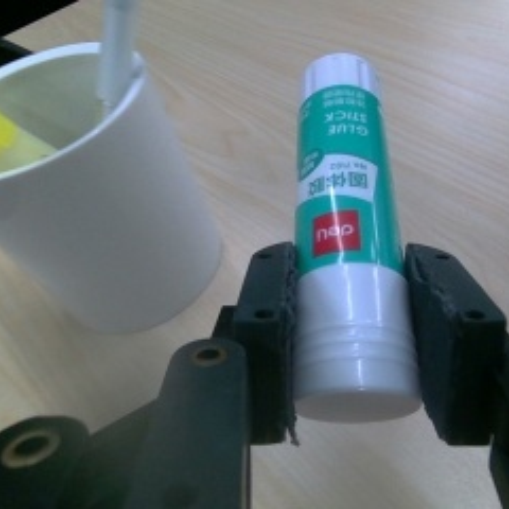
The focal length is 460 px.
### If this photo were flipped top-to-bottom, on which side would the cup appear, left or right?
left

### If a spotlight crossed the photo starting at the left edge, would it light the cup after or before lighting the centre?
before

